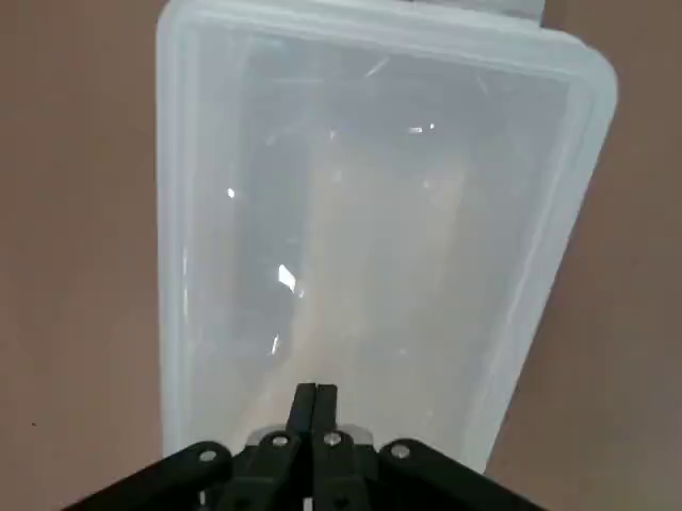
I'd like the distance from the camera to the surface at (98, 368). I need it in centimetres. Around 33.1 centimetres.
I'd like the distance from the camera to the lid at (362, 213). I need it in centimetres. Around 25.8 centimetres.
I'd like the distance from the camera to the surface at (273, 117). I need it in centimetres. Around 24.4 centimetres.
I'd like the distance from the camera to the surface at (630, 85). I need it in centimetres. Around 23.9 centimetres.
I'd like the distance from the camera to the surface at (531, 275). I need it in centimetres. Around 27.6 centimetres.
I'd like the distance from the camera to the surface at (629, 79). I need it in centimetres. Around 23.7 centimetres.
